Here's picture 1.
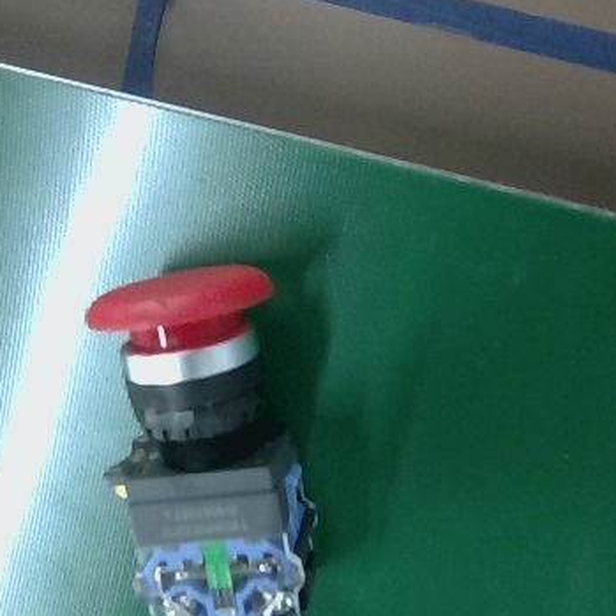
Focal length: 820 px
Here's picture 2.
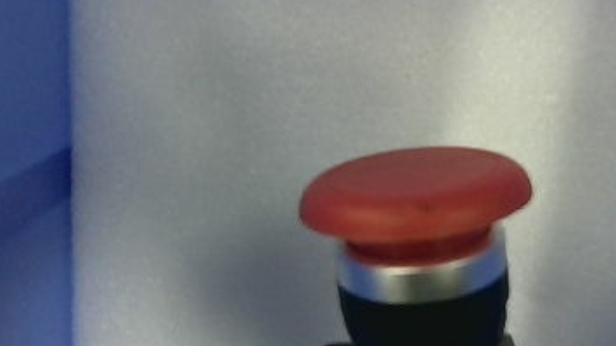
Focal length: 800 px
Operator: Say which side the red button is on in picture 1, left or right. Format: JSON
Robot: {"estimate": "left"}
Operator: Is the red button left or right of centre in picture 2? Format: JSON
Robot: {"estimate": "right"}
